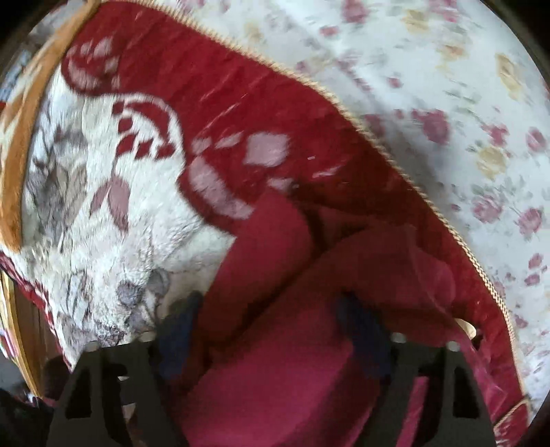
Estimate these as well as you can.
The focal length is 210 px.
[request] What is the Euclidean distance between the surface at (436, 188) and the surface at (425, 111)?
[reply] Roughly 64 mm
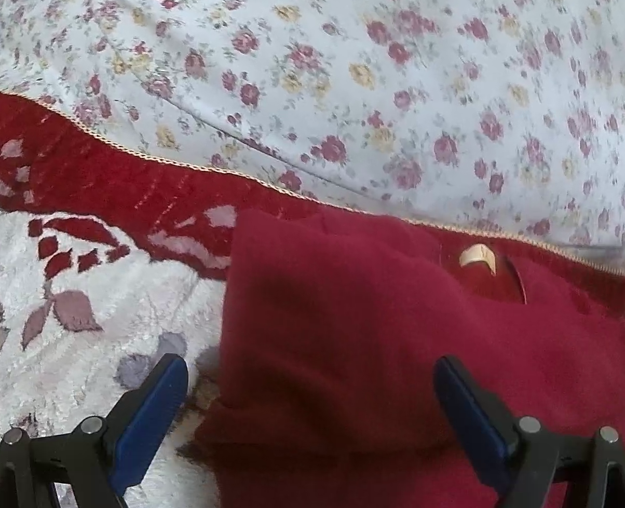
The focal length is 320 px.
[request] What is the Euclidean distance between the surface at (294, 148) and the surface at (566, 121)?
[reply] Roughly 323 mm
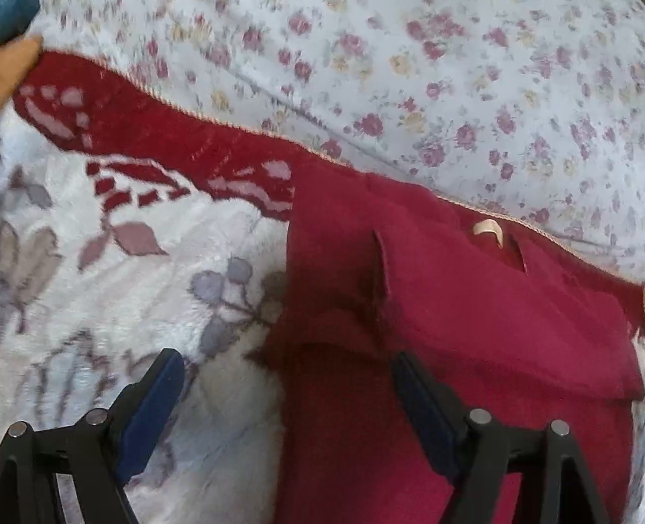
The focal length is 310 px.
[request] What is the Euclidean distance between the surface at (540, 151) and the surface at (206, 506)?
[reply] Roughly 462 mm
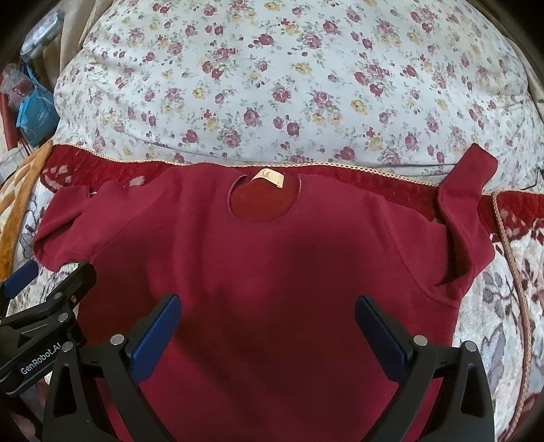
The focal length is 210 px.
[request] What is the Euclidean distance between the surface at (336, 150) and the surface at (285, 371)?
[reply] Roughly 299 mm
